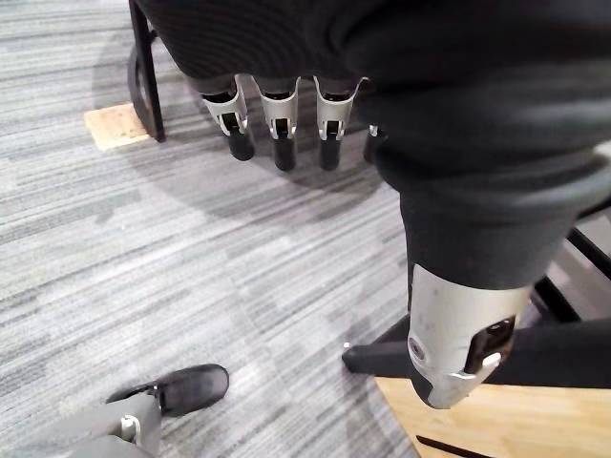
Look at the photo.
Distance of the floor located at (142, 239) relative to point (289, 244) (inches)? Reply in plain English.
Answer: 12.0 in or so.
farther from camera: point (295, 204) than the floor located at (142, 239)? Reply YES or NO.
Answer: YES
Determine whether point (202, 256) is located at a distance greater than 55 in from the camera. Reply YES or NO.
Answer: NO
